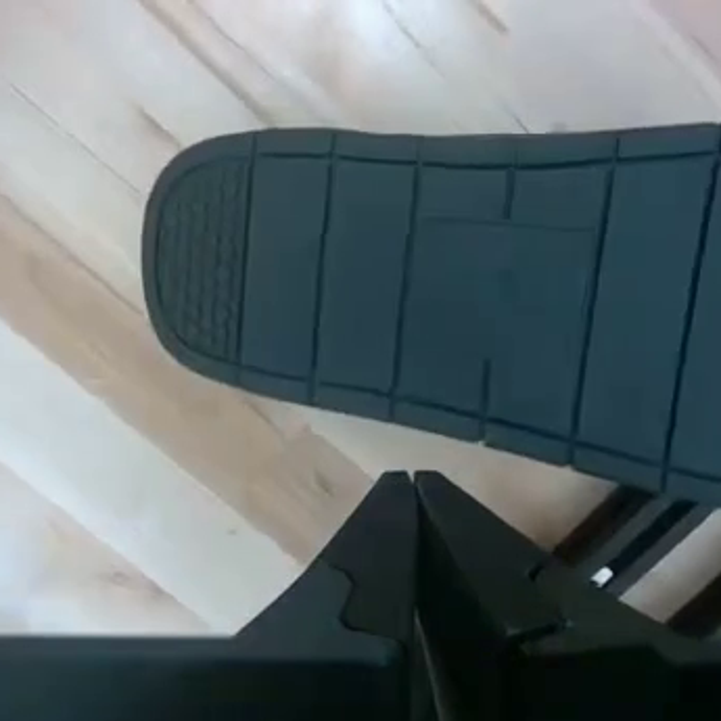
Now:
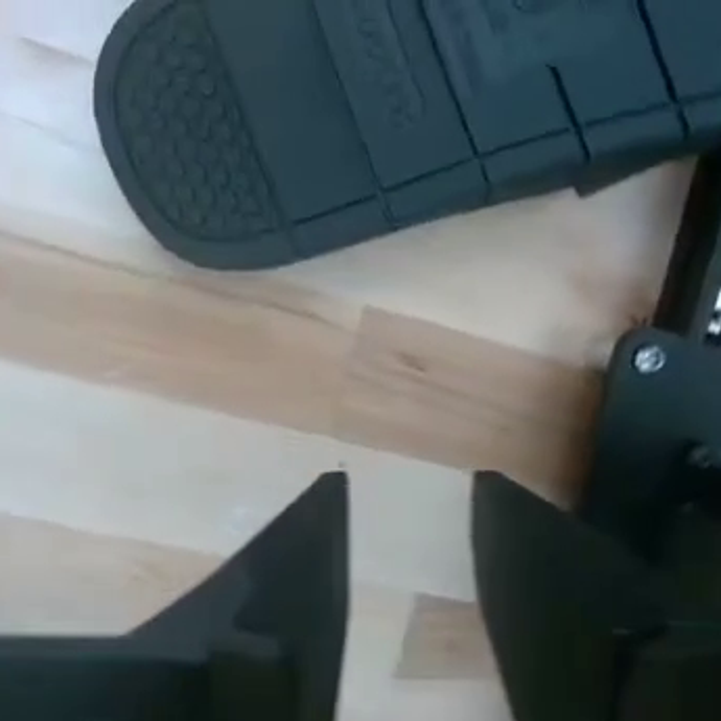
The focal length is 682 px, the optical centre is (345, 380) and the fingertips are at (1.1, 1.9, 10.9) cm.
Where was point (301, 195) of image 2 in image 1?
[257, 349]
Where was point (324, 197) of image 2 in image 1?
[272, 361]
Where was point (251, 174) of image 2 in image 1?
[231, 314]
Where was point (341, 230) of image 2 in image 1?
[274, 388]
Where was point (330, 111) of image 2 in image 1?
[305, 303]
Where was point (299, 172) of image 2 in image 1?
[263, 335]
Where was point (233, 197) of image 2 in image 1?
[211, 321]
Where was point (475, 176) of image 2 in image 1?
[383, 409]
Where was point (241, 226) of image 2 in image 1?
[206, 346]
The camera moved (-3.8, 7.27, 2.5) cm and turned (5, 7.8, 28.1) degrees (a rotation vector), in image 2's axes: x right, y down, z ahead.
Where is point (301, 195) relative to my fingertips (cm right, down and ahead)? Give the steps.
Match in image 1: (257, 349)
Lens distortion: small
Corrected for the turn = (257, 349) rotated by (-5, -7.8, -28.1) degrees = (174, 476)
Parallax in y = 476 - 195 = 281 px
Pixels from centre = 476 - 380 = 96 px
Depth = (focal length * move down - pixels from centre * move ahead) / parallax = (682 * 7.27 - 96 * 2.5) / 281 = (4958.14 - 240) / 281 = 4718.14 / 281 = 16.8 cm
Right of the camera = (x - centre x) * depth / focal length = (301 - 345) * 16.8 / 682 = -1.1 cm
Down from the camera = (y - centre y) * depth / focal length = (195 - 380) * 16.8 / 682 = -4.6 cm
From the fingertips = (right, down, depth) - fingertips = (-1.1, -4.6, 16.8) - (1.1, 1.9, 10.9) = (-2.2, -6.5, 5.9) cm
Would the fingertips close on that exact spot? no
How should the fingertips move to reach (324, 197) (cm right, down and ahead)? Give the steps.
Match in image 1: (272, 361)
Lens distortion: small
Corrected for the turn = (272, 361) rotated by (-5, -7.8, -28.1) degrees = (194, 479)
Parallax in y = 479 - 197 = 282 px
Pixels from centre = 479 - 380 = 99 px
Depth = (focal length * move down - pixels from centre * move ahead) / parallax = (682 * 7.27 - 99 * 2.5) / 282 = (4958.14 - 247.5) / 282 = 4710.64 / 282 = 16.7 cm
Right of the camera = (x - centre x) * depth / focal length = (324 - 345) * 16.7 / 682 = -0.5 cm
Down from the camera = (y - centre y) * depth / focal length = (197 - 380) * 16.7 / 682 = -4.5 cm
From the fingertips = (right, down, depth) - fingertips = (-0.5, -4.5, 16.7) - (1.1, 1.9, 10.9) = (-1.6, -6.4, 5.8) cm
Would the fingertips close on that exact spot? no
